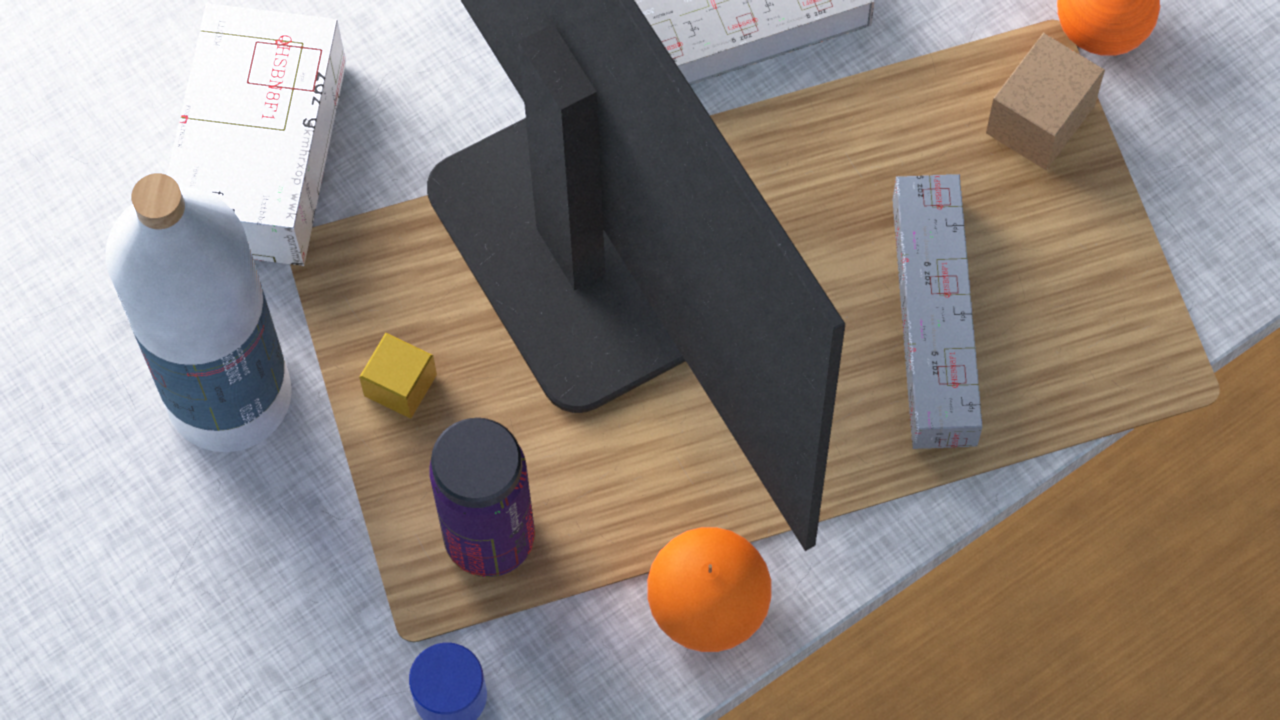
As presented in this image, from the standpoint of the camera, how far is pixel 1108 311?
2.058m

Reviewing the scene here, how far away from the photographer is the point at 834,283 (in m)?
2.069

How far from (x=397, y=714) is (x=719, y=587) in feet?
0.769

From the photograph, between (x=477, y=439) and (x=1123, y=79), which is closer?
(x=477, y=439)

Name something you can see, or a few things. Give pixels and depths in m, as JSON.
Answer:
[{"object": "bottle", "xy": [199, 314], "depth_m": 1.818}, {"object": "cube", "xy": [398, 375], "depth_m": 2.004}]

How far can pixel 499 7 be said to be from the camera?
1963 mm

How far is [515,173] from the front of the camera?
209.4cm

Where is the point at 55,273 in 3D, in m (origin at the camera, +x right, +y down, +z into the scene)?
(-0.413, -0.061, 2.081)

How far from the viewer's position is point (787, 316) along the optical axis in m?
1.655

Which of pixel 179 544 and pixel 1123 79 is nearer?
pixel 179 544

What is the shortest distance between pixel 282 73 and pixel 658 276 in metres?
0.338

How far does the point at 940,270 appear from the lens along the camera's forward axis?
2030 mm

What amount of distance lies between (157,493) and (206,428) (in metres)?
0.065

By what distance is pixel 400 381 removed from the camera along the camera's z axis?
2.003m

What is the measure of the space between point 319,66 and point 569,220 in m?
0.241

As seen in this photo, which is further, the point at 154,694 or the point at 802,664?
the point at 802,664

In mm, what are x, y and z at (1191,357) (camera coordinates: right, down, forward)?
(383, -2, 2044)

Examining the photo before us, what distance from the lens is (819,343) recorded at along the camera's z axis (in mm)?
1619
